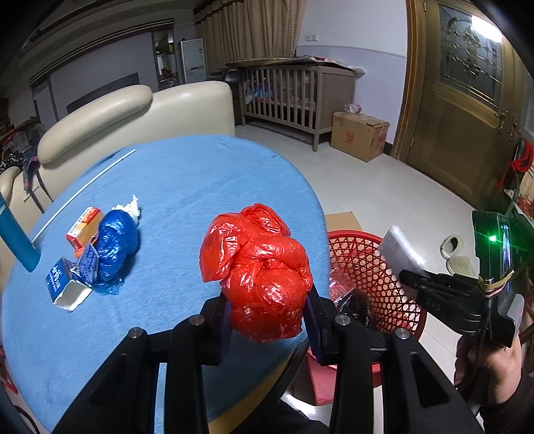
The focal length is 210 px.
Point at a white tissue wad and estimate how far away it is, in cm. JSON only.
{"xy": [132, 205], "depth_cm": 31.0}
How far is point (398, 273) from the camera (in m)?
0.159
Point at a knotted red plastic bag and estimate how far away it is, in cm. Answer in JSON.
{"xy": [257, 274], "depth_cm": 9.7}
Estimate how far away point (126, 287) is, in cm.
23.5
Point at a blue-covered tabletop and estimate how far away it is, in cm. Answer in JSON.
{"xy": [187, 187], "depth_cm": 41.2}
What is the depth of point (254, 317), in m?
0.093
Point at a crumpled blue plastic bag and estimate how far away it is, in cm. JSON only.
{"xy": [115, 247], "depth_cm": 21.9}
